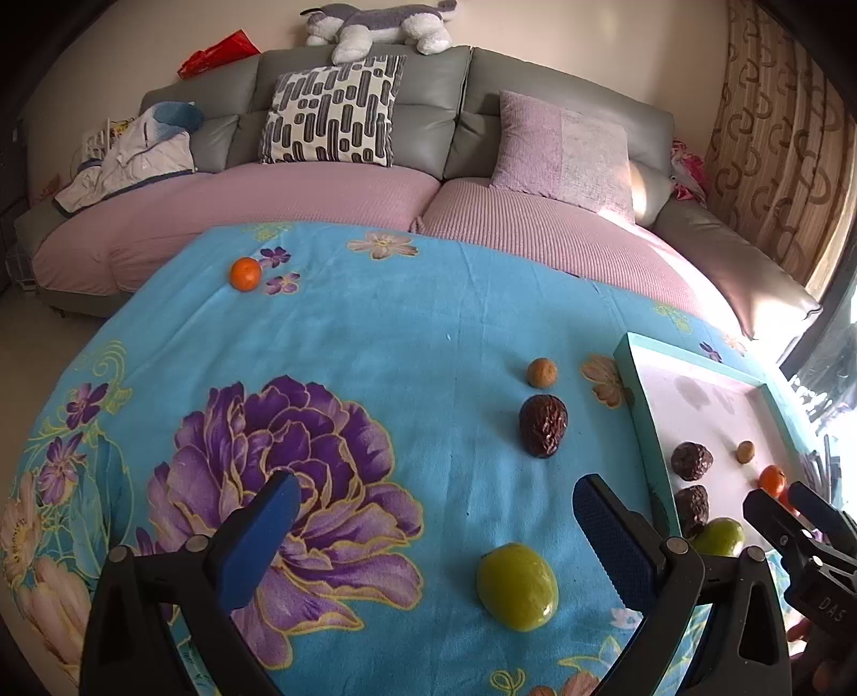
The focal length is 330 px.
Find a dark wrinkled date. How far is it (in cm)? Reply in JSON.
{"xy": [542, 419], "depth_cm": 20.9}
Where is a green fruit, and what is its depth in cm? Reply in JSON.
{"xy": [516, 583], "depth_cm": 13.2}
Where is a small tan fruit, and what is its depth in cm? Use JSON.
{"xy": [542, 370], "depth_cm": 25.4}
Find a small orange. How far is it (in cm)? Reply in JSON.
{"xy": [245, 274], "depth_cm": 28.4}
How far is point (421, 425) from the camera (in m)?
0.221
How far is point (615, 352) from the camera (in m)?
0.304
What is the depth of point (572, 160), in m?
0.646
